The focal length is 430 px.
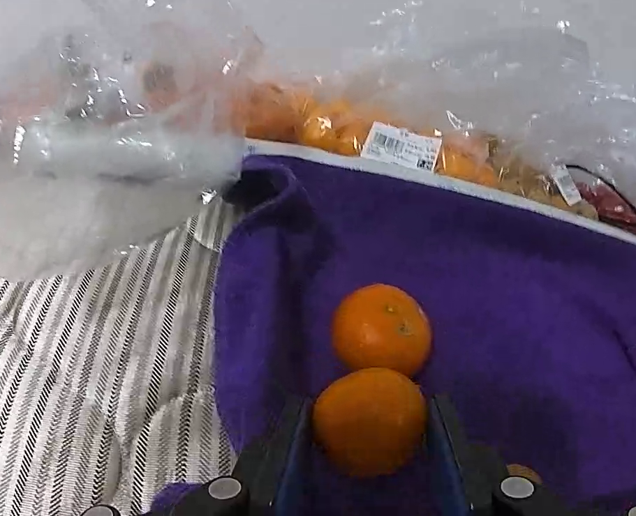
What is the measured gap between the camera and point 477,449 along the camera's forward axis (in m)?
0.085

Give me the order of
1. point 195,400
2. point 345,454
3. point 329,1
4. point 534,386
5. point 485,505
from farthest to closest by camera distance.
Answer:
point 329,1, point 534,386, point 195,400, point 345,454, point 485,505

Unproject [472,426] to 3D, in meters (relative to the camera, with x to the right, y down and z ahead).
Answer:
(0.064, 0.071, 0.163)

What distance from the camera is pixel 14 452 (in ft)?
0.392

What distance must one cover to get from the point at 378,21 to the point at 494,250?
0.765 ft

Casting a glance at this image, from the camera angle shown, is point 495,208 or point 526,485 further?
point 495,208

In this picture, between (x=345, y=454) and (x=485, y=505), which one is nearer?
(x=485, y=505)

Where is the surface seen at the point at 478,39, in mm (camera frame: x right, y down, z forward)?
(144, -212, 349)

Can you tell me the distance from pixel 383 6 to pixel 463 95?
11.1 centimetres

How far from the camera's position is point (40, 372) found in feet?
0.490

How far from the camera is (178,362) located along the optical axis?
0.169 m

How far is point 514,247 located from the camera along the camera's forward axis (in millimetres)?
267

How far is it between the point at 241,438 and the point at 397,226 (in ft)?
0.550

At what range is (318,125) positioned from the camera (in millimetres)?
327

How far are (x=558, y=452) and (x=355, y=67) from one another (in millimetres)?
322

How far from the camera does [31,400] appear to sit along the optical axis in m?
0.138

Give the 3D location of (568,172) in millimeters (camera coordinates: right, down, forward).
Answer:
(231, -85, 347)

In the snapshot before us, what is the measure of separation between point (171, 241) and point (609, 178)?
369 millimetres

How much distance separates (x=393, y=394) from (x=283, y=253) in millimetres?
93

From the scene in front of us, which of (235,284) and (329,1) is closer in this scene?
(235,284)

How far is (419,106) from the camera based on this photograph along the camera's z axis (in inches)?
13.71

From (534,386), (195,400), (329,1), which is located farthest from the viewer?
(329,1)

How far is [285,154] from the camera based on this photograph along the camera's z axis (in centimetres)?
24.4
